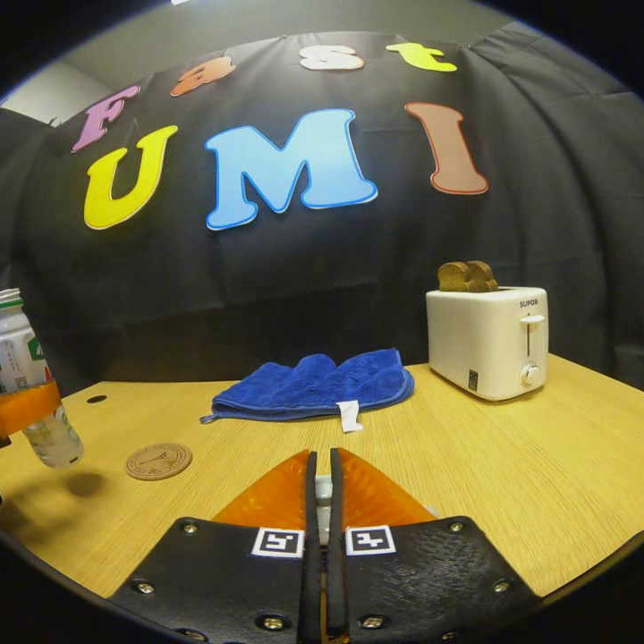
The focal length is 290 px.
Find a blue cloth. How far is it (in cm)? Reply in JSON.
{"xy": [283, 392], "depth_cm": 39.8}
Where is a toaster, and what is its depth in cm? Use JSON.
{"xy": [486, 325], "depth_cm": 33.1}
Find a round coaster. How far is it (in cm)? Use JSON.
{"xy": [159, 459], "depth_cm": 26.1}
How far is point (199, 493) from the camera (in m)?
0.207
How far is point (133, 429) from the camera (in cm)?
35.0
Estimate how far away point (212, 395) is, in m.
0.521
